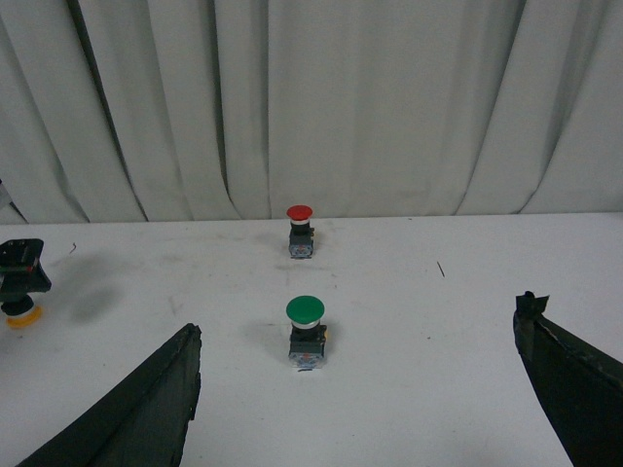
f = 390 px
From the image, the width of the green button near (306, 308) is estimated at 3.7 centimeters.
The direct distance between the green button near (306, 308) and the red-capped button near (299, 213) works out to 21.3 centimeters.
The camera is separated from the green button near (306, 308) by 38.9 centimeters.
